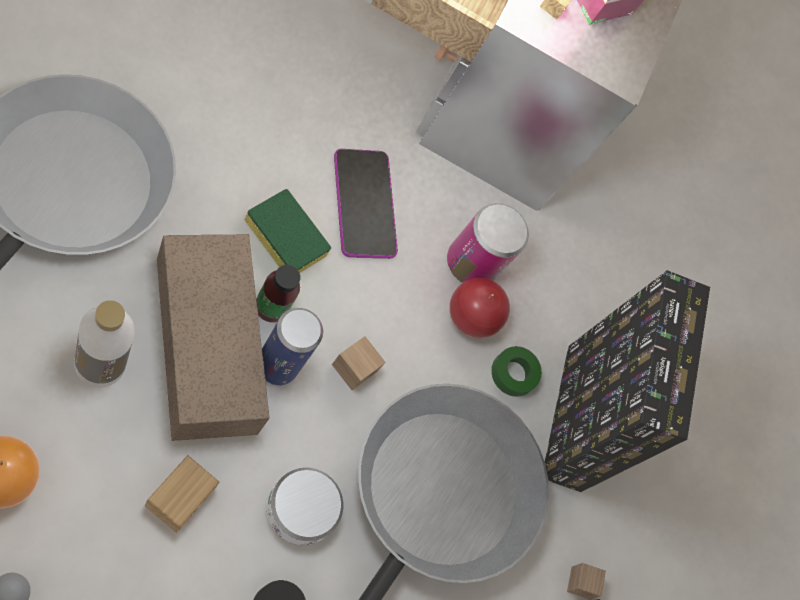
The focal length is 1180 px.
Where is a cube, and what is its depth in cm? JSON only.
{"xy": [586, 581], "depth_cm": 141.3}
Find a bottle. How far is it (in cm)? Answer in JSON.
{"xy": [103, 344], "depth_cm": 124.3}
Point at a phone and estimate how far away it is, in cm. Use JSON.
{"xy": [365, 204], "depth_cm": 153.8}
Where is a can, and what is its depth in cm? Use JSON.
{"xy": [291, 345], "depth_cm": 130.2}
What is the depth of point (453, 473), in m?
1.44
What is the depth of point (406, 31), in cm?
166.8
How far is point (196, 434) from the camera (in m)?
1.35
